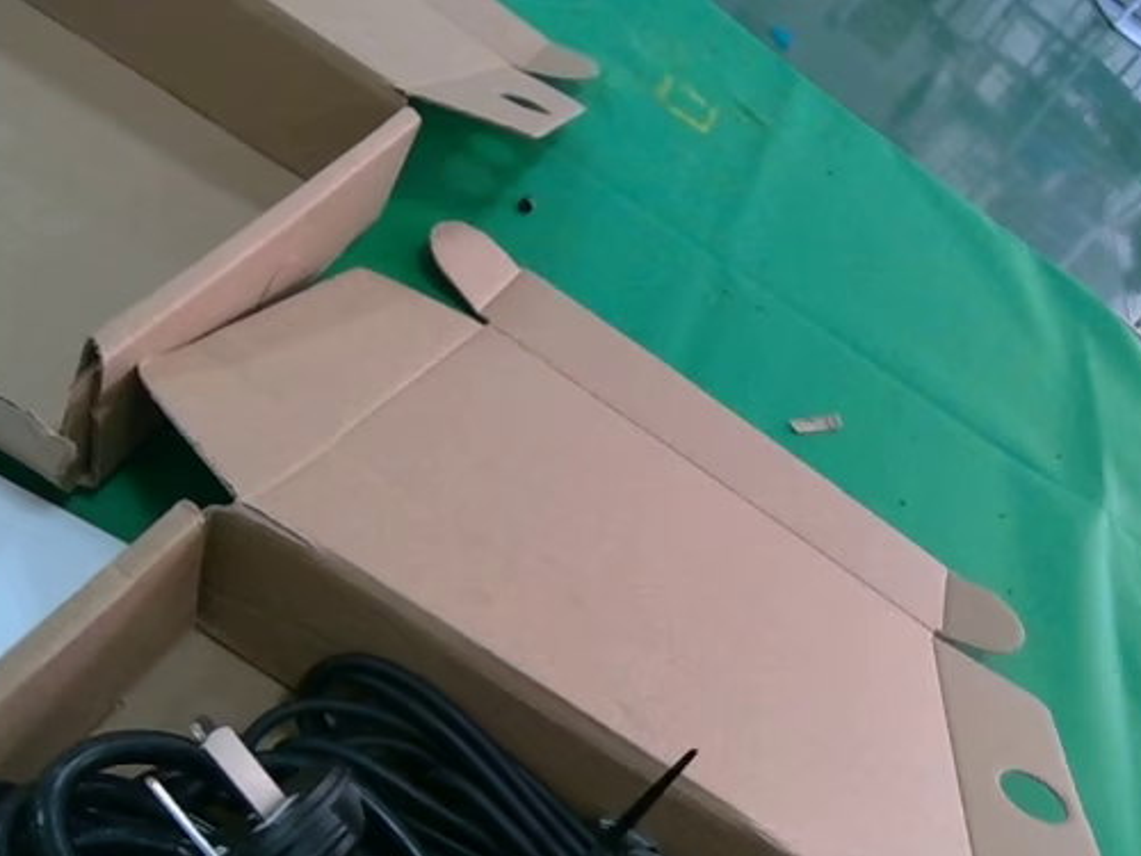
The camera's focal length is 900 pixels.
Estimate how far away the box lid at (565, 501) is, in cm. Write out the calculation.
True size ≈ 32.3 cm
Edges: (271, 308), (1096, 851)
Size in pixels = √((1096 − 271)² + (851 − 308)²) = 988 px
Distance from the camera = focal length × true size / size in pixels = 900 × 32.3 / 988 = 29.4 cm
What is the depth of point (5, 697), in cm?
16.9
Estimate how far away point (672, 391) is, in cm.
39.5
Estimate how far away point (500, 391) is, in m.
0.327
